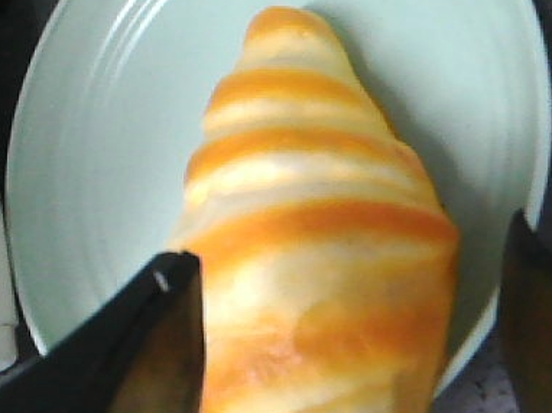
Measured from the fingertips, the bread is 3.7 centimetres away.
